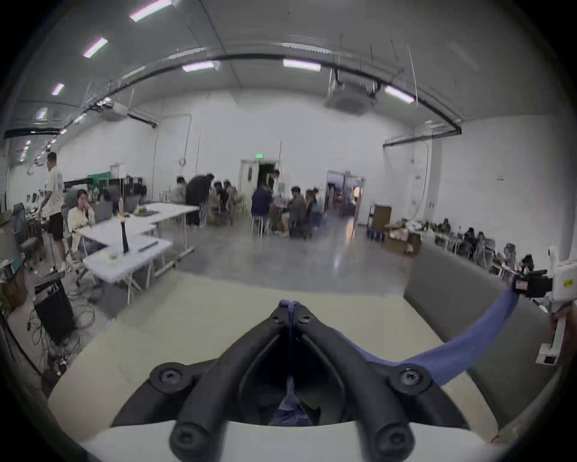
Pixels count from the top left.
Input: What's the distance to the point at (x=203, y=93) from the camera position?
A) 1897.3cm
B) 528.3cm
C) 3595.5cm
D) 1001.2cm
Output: B) 528.3cm
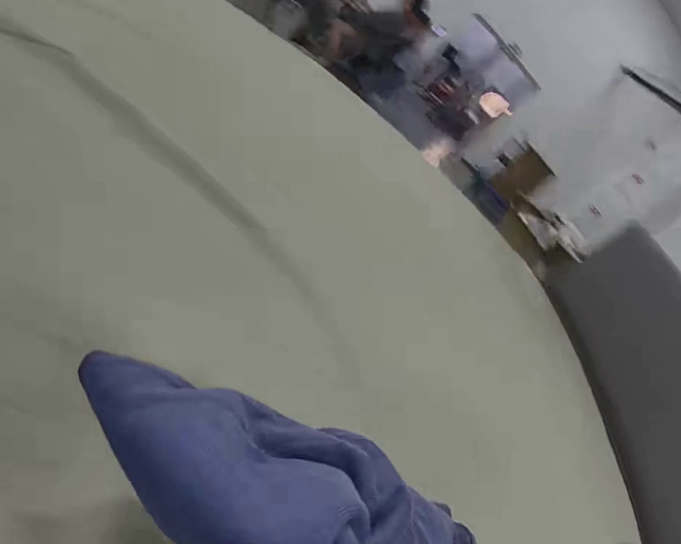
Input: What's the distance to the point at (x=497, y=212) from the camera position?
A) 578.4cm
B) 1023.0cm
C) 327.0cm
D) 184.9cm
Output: A) 578.4cm
